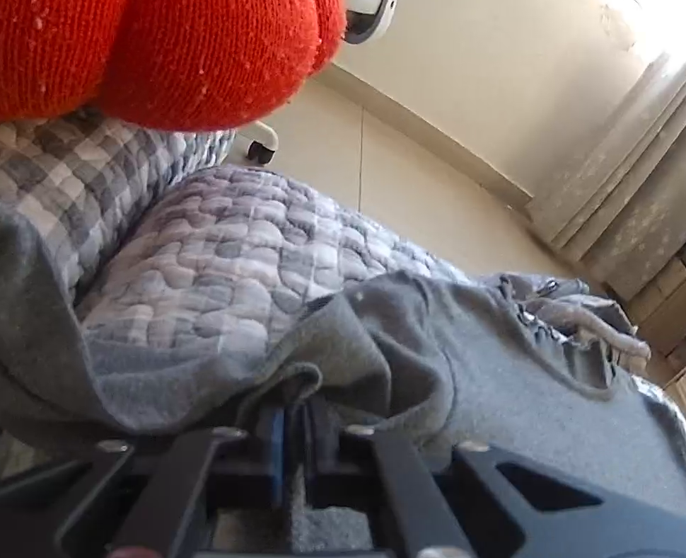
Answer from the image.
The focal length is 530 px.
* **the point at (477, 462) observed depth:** 9 centimeters
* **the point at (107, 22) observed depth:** 17 centimeters
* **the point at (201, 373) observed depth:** 14 centimeters
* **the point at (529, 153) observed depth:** 212 centimeters
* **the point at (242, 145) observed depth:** 119 centimeters
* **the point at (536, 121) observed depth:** 203 centimeters
